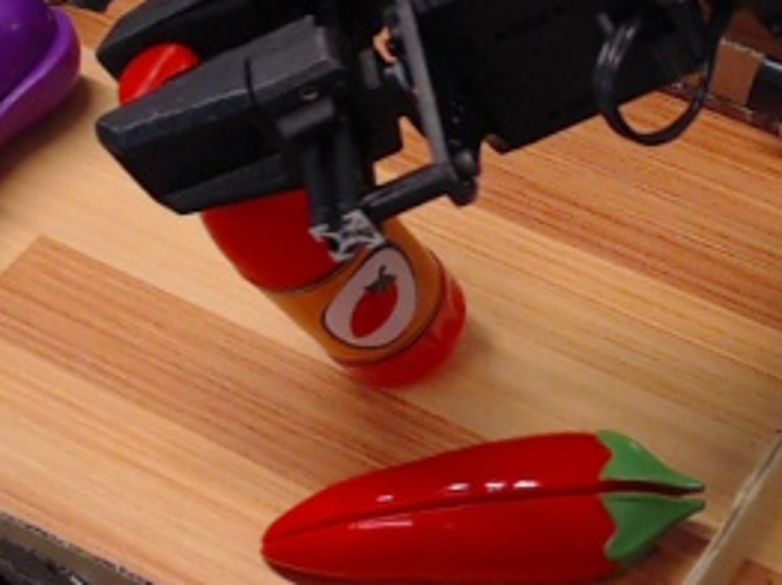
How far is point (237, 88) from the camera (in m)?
0.328
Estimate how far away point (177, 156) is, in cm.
34.3
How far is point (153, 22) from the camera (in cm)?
35.2
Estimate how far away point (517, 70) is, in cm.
34.3
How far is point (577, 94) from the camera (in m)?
0.351
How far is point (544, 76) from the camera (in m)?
0.346
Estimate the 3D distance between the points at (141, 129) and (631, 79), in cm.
9.2
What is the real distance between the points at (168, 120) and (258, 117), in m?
0.018
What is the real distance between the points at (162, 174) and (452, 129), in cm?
6.3
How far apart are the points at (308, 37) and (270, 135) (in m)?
0.019
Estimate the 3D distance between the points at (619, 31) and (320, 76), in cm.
5.7
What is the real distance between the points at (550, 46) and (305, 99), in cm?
4.7
